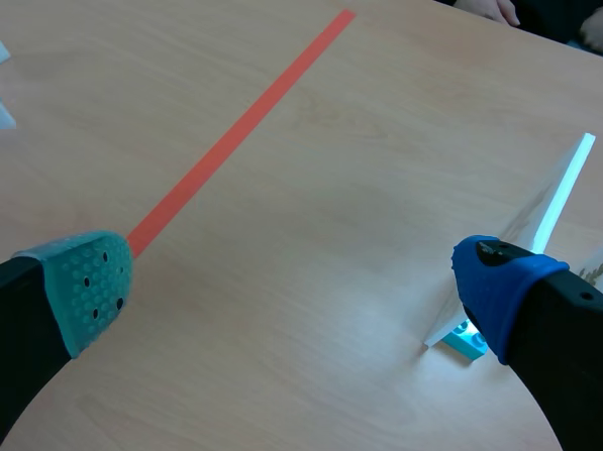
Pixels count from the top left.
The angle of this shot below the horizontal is 58°.
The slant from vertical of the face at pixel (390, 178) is 90°.
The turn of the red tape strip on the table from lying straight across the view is 61°.
